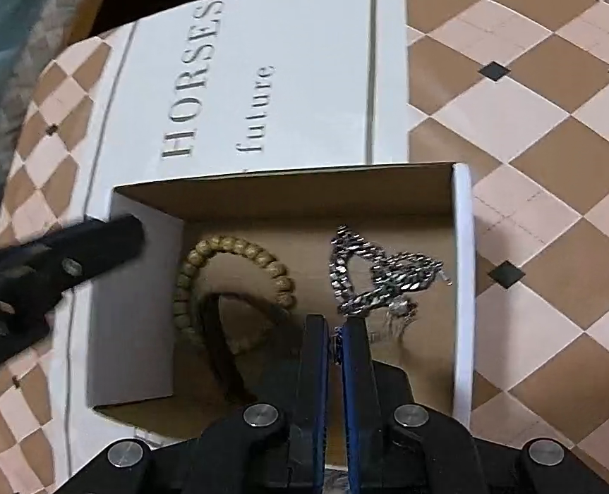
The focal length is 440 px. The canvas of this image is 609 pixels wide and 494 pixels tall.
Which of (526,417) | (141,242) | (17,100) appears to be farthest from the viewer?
(17,100)

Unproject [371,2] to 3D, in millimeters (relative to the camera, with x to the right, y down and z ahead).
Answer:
(44, -168, 264)

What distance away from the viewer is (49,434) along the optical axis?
29.7 centimetres

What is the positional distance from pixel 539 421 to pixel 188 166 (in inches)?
10.49

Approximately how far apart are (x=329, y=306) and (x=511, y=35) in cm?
19.9

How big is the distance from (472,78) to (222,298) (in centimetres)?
19.9

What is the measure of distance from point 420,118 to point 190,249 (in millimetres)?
161

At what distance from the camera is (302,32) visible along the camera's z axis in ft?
0.913

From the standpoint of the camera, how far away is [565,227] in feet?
0.647

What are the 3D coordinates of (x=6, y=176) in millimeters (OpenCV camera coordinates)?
(-363, -78, 433)

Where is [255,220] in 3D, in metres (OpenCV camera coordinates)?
(-0.029, -0.016, 0.255)

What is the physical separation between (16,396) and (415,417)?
392 mm

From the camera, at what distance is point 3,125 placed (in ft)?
1.401

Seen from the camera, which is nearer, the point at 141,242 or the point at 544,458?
the point at 544,458

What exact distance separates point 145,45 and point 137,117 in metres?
0.076

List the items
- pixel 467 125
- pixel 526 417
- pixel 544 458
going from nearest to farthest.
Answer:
pixel 544 458, pixel 526 417, pixel 467 125

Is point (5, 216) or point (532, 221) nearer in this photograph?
point (532, 221)

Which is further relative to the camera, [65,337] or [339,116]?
[65,337]

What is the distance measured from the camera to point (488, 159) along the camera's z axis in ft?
0.718

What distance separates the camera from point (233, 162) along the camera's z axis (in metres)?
0.276

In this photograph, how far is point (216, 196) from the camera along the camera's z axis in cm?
21.8

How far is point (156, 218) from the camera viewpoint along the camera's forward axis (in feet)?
0.817

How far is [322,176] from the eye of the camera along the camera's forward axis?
182 millimetres
